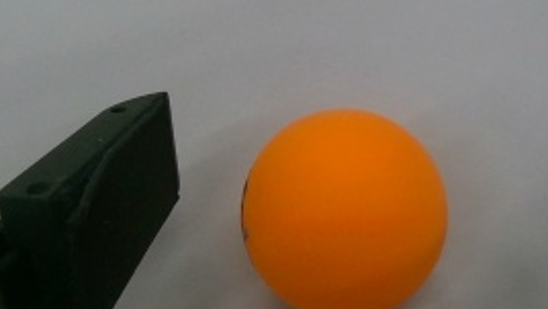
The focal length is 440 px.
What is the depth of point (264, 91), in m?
0.126
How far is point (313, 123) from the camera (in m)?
0.084
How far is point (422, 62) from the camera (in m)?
0.136
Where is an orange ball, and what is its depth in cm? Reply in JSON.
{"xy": [344, 215], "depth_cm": 7.6}
